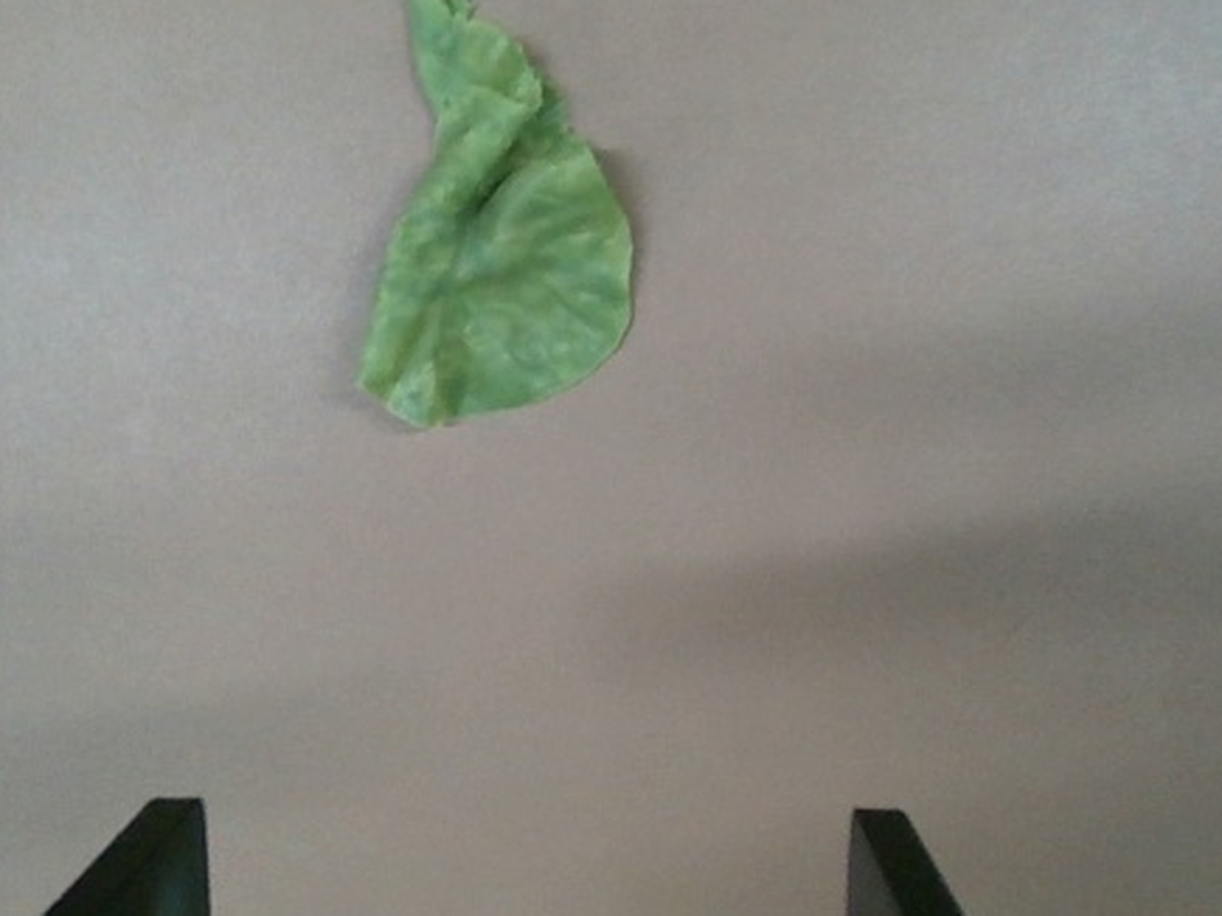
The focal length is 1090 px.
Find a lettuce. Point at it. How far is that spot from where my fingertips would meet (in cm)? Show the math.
Where the fingertips would meet: at (530, 862), depth ≈ 16.4 cm
Lettuce: at (498, 248), depth ≈ 35.2 cm
Forward = object depth − fingertip depth = 35.2 − 16.4 = 18.8 cm
Right of the fingertips ≈ -2.2 cm
Down from the fingertips ≈ -12.7 cm
Total distance = √(forward² + right² + down²) = √(18.8² + (-2.2)² + (-12.7)²) = 22.8 cm
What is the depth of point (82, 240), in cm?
36.7
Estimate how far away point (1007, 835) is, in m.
0.391
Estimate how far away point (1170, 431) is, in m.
0.371
